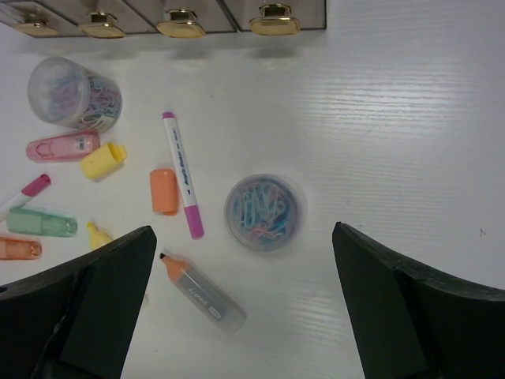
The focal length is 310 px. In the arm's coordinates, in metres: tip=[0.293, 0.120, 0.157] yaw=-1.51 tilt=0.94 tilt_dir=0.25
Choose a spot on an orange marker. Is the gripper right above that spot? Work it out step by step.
Orange marker: at (209, 299)
Spot straight below the gripper: (277, 222)
Offset right in the picture ≈ -0.071 m
Offset up in the picture ≈ -0.073 m
Picture right, in the arm's axes = (cos(yaw), sin(yaw)) = (cos(-1.51), sin(-1.51)) = (0.061, -0.998)
Picture up, in the arm's axes = (-sin(yaw), cos(yaw)) = (0.998, 0.061)
Move = offset right × picture right + offset up × picture up = -0.071 × (0.061, -0.998) + (-0.073) × (0.998, 0.061) = (-0.077, 0.066) m
Target = tip + move = (0.293, 0.120) + (-0.077, 0.066) = (0.216, 0.186) m
Length of the move = √((-0.077)² + 0.066²) = 0.101 m
Lined up (within 0.02 m)? 0.101 ≥ 0.02, so no
